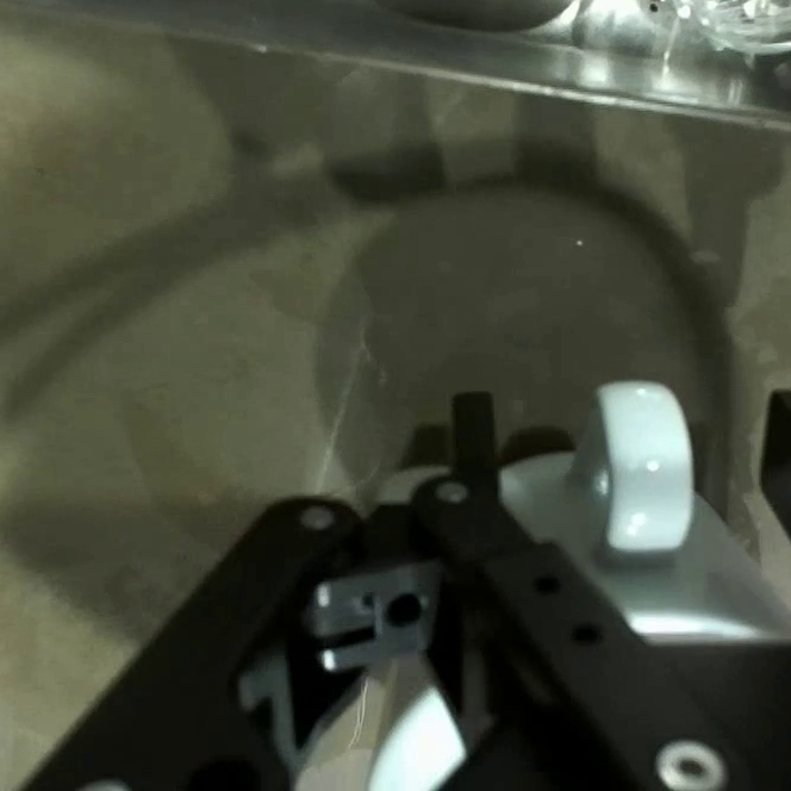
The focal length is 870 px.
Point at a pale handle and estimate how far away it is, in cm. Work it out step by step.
Location: (631, 467)
Edge pixels: (632, 381), (632, 552)
Size in pixels = 552 - 381 = 171 px
Real size ~ 2.8 cm
Distance from the camera = focal length * real size / size in pixels = 870 * 2.8 / 171 = 14.2 cm
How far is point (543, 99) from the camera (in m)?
0.176
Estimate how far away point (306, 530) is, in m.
0.114
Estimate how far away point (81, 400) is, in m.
0.198
